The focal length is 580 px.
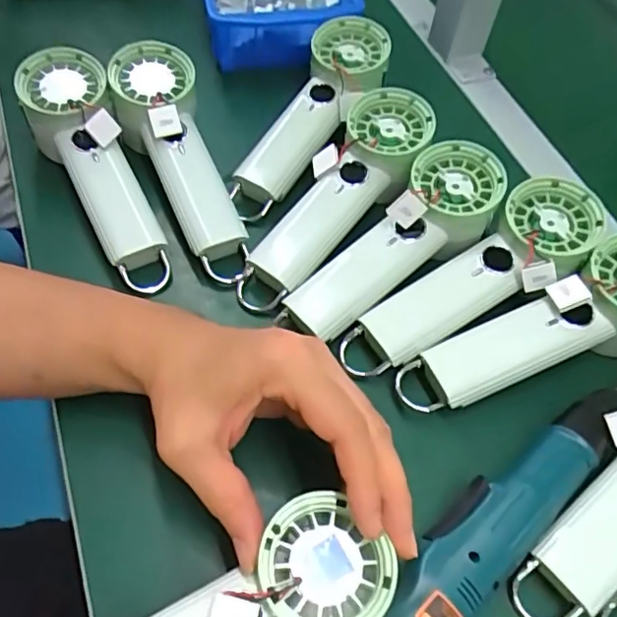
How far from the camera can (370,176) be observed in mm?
416

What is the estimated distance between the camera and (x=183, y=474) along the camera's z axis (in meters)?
0.272

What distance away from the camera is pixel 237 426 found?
0.280 meters

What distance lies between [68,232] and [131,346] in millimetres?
168

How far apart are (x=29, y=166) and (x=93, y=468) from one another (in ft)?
0.831

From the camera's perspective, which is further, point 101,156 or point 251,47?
point 251,47

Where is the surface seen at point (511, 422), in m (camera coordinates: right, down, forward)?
(0.129, 0.072, 0.373)

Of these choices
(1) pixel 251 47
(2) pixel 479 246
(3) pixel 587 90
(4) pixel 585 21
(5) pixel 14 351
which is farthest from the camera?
(3) pixel 587 90

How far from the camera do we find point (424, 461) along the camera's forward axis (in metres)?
0.377

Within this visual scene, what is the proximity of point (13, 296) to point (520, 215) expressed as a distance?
32.3 cm

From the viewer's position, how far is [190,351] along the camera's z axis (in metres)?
0.292

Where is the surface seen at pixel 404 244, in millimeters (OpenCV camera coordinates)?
(65, -43, 393)

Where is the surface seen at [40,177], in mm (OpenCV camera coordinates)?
(-209, -102, 448)

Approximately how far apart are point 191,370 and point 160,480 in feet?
0.299

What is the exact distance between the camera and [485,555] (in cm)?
29.7

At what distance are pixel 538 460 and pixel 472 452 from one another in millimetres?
49

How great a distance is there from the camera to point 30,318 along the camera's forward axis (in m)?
0.312

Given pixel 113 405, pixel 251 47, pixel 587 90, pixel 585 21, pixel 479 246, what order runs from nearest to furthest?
1. pixel 113 405
2. pixel 479 246
3. pixel 251 47
4. pixel 585 21
5. pixel 587 90

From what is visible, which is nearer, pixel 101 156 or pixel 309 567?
pixel 309 567

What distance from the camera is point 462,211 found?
0.393 meters

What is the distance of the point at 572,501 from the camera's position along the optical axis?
325 millimetres

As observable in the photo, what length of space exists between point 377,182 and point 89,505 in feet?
0.922

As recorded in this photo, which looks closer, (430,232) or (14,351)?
(14,351)
